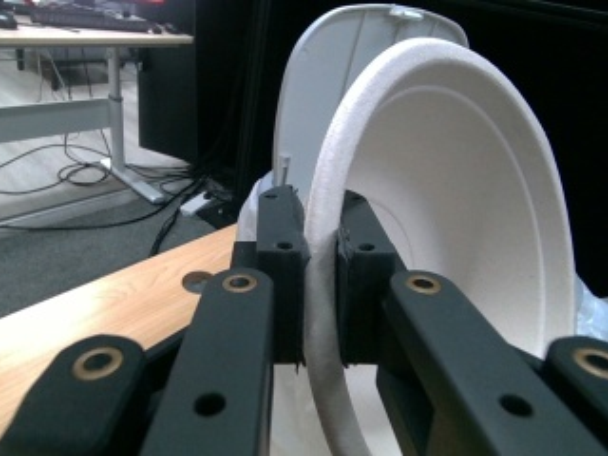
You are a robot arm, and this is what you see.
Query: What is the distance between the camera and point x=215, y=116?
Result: 1.870 meters
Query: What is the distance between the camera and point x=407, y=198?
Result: 0.196 meters
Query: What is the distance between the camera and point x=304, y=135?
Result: 0.277 meters
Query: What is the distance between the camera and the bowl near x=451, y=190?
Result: 0.197 meters
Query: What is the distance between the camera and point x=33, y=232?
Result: 1.568 meters
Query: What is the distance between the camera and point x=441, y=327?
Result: 0.066 meters
